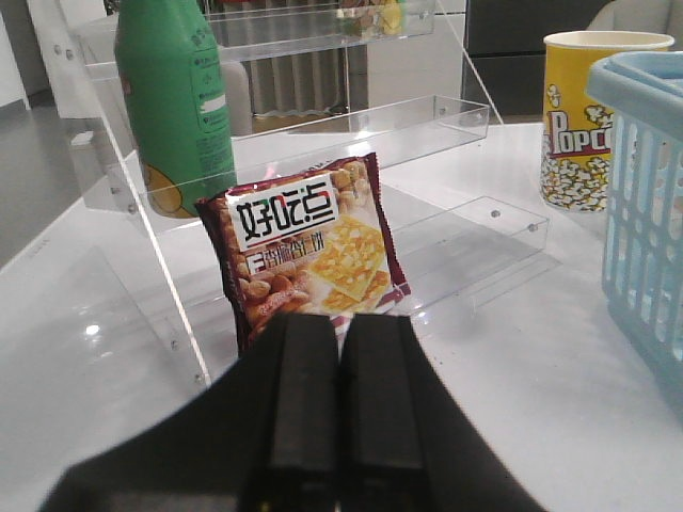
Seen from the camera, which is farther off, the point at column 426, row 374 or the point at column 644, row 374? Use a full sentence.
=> Looking at the point at column 426, row 374 and the point at column 644, row 374, the one further back is the point at column 644, row 374.
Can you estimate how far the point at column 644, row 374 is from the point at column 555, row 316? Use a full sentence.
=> The vector from the point at column 555, row 316 to the point at column 644, row 374 has a length of 3.1 inches.
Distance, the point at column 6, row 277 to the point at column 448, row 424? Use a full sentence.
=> The point at column 448, row 424 lies at a distance from the point at column 6, row 277 of about 21.6 inches.
